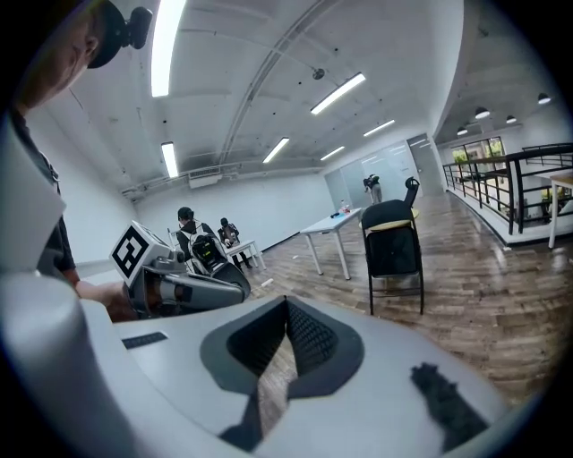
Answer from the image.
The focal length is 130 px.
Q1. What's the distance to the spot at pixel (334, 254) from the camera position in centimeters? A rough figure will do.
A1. 256 cm

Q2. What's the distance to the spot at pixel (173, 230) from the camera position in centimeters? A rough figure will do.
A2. 331 cm

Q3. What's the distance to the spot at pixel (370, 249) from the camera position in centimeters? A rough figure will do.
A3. 107 cm

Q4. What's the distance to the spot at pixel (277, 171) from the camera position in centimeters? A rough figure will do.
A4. 494 cm

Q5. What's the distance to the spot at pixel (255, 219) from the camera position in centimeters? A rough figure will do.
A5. 471 cm

